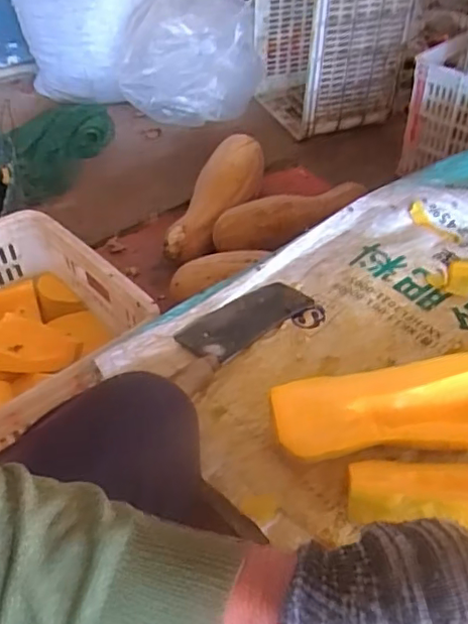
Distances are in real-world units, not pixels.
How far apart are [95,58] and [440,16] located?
1540 mm

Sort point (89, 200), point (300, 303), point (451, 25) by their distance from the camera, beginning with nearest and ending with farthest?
point (300, 303) → point (89, 200) → point (451, 25)

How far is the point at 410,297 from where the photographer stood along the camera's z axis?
2.444 feet

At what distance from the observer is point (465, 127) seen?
1398 millimetres

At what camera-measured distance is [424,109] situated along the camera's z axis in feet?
4.785

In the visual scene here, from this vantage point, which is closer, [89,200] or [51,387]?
[51,387]

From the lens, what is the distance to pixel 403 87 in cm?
189.7

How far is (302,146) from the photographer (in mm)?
1717

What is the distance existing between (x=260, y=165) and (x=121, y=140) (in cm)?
48.3

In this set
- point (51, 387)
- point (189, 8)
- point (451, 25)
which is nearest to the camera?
point (51, 387)

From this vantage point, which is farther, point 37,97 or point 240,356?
point 37,97

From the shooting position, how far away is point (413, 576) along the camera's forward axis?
222 mm

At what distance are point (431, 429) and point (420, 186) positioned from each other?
47.2cm

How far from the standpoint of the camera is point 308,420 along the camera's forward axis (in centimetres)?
55.1

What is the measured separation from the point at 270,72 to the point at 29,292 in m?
1.302

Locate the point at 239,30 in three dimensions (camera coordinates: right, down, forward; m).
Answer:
(0.014, -0.794, 1.743)

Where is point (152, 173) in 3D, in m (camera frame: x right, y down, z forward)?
(-0.210, -0.355, 1.560)

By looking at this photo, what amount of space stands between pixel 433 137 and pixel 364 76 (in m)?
0.318

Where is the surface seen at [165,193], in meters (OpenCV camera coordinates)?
(-0.167, -0.289, 1.471)

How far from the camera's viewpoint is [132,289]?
764 mm

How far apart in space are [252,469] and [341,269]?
1.083 ft

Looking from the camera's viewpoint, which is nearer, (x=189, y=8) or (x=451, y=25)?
(x=189, y=8)

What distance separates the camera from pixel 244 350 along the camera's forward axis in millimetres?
687
